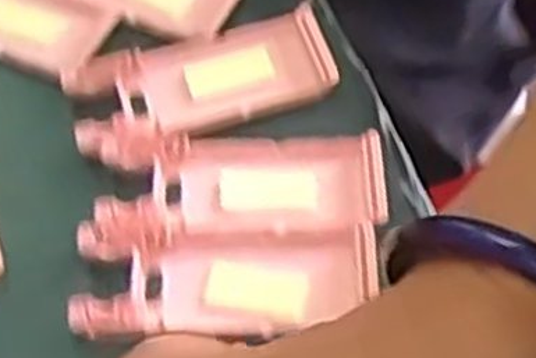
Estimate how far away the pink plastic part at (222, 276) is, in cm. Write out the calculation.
Endpoints: (67, 306), (379, 278)
True span ≈ 11.0 cm
Apparent span = √((379 − 67)² + (306 − 278)²) = 313 px
Focal length ≈ 1020 px
Depth = focal length × true span / apparent span = 1020 × 11.0 / 313 = 35.8 cm
